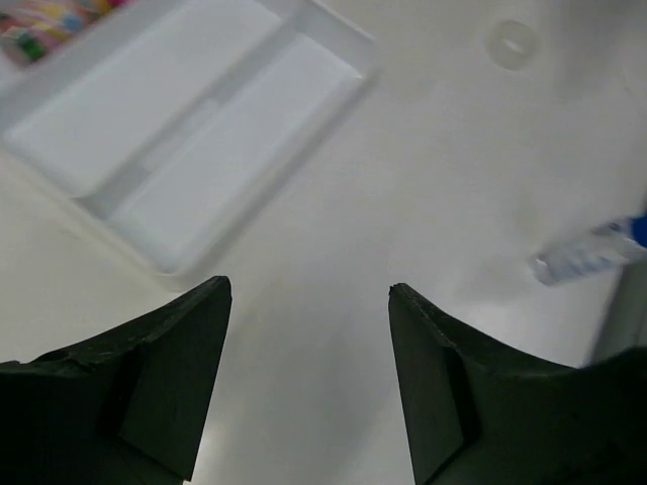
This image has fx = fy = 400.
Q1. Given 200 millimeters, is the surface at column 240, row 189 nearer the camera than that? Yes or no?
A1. no

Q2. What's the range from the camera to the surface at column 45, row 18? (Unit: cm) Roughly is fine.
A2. About 33 centimeters.

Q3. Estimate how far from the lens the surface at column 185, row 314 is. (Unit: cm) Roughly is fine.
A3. About 11 centimeters.

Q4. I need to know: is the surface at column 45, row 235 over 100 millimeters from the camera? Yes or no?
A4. yes

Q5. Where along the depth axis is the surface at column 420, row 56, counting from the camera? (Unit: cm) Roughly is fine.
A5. I'd say 41 centimeters.

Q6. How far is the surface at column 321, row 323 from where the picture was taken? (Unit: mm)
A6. That's 294 millimeters.

